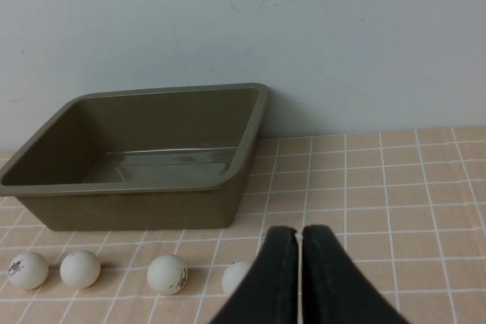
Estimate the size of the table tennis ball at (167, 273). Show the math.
Physical size ≈ 3.8 cm
Edges: (167, 255), (167, 295)
Size in pixels = 295 - 255 = 40 px
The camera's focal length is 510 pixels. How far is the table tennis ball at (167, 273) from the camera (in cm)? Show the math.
Distance from the camera = focal length · physical size / size in pixels = 510 · 3.8 / 40 = 48.5 cm
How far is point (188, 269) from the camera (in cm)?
54.8
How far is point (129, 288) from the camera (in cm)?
53.9
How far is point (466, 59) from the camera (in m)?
0.641
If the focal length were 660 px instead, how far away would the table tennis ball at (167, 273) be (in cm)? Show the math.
Distance from the camera = focal length · physical size / size in pixels = 660 · 3.8 / 40 = 62.7 cm
